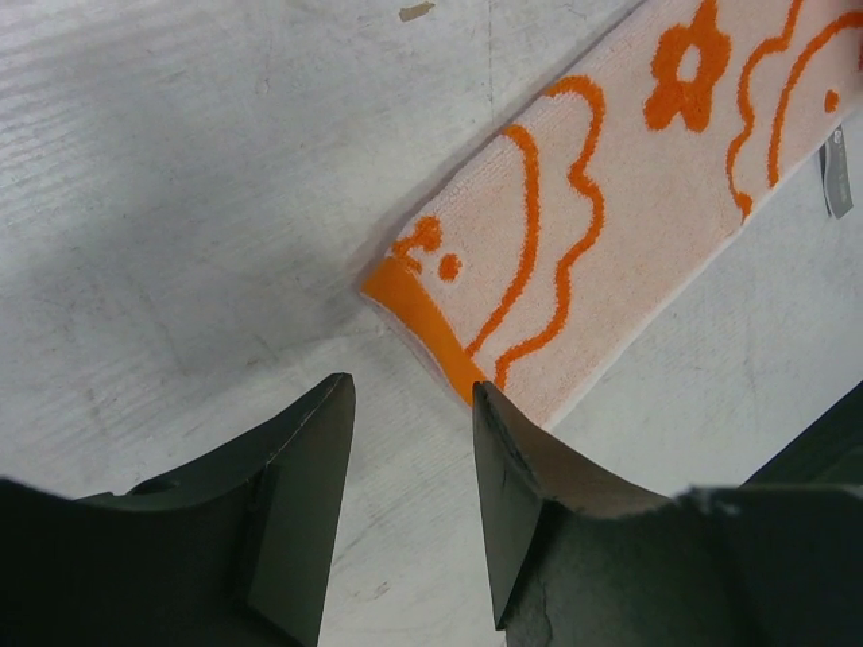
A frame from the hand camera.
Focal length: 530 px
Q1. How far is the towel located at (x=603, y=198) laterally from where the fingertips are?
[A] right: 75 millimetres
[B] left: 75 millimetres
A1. [A]

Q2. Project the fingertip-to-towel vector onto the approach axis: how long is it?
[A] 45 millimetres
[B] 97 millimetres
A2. [B]

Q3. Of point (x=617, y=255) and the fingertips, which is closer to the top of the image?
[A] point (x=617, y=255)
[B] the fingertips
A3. [A]

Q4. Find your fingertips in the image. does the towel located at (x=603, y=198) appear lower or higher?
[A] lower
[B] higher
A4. [B]

